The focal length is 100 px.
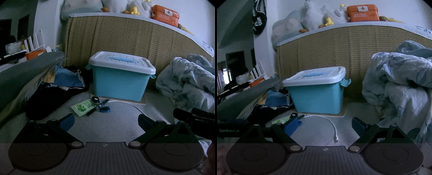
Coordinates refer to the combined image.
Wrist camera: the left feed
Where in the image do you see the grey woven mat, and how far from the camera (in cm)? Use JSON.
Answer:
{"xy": [107, 129], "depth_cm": 28.4}

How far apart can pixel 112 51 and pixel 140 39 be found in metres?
0.18

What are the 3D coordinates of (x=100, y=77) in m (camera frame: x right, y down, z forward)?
(-0.024, -0.048, 0.390)

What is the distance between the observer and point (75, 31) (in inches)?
20.78

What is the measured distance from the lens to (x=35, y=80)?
344 millimetres

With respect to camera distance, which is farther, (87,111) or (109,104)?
(109,104)

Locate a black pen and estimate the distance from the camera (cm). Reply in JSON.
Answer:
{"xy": [98, 107], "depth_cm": 36.6}

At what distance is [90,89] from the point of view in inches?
19.42

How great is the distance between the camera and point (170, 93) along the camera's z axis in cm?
41.6

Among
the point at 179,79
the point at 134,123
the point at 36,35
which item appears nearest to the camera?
the point at 134,123

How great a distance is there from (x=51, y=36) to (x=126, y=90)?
2.084ft

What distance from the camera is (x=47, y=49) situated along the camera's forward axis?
19.94 inches

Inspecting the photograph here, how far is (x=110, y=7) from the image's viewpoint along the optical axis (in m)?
0.50

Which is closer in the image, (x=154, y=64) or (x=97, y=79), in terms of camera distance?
(x=97, y=79)

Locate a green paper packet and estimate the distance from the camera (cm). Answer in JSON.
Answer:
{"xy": [82, 107], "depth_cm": 34.8}

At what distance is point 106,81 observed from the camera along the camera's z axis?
1.301 feet

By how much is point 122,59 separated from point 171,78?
10.54 inches

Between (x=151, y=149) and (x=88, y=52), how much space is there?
1.963 feet

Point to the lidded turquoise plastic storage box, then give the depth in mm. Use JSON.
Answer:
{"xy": [119, 83], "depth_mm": 392}

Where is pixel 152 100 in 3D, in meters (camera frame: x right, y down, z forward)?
(0.223, 0.050, 0.448)

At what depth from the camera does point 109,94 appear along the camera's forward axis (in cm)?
42.7
